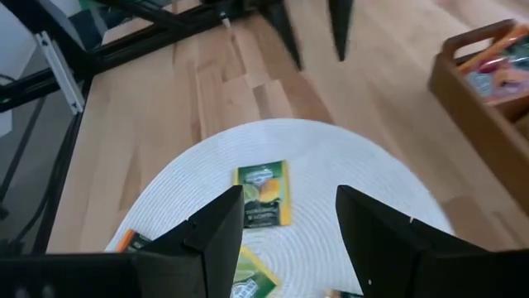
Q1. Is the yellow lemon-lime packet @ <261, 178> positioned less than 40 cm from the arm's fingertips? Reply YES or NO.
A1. YES

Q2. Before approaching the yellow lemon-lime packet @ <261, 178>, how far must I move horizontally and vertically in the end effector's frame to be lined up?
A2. left: 2.0 cm, down: 8.4 cm

